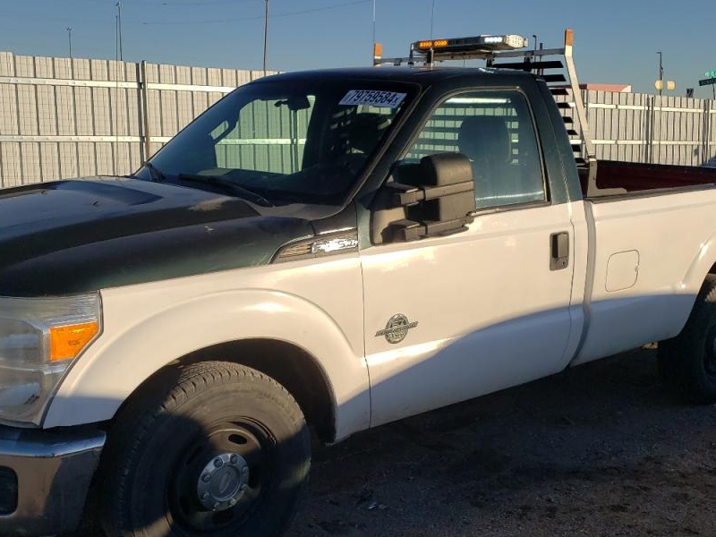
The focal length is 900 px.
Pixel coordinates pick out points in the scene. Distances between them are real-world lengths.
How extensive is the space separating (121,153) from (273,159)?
41.5 ft

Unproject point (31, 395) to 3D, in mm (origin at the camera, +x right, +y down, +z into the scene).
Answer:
(-1090, 423, 2992)

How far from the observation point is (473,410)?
225 inches

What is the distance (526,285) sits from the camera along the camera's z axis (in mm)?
4424

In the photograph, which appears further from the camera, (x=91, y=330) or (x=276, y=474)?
(x=276, y=474)

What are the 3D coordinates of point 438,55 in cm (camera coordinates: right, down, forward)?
(51, -136, 581)

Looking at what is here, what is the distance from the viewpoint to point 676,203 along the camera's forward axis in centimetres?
524

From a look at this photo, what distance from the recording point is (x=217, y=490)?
3.42m

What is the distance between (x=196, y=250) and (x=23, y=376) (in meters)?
0.74

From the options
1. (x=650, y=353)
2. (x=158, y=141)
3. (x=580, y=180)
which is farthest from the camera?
(x=158, y=141)

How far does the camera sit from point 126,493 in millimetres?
3162

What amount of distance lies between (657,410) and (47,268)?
417 cm

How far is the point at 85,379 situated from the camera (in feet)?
9.90

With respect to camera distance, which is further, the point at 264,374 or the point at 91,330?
the point at 264,374

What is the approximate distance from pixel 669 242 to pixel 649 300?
0.36 meters

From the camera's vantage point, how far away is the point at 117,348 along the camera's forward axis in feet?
10.1

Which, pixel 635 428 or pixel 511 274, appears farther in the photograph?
pixel 635 428

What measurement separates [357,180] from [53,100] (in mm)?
12945

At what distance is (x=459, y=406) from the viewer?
19.0 ft

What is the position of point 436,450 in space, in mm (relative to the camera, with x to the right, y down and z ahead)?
(438, 1020, 5033)

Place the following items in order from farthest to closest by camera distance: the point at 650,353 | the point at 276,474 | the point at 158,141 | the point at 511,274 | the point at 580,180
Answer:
1. the point at 158,141
2. the point at 650,353
3. the point at 580,180
4. the point at 511,274
5. the point at 276,474

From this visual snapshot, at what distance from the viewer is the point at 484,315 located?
4.25 m

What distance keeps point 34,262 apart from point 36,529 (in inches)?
36.0
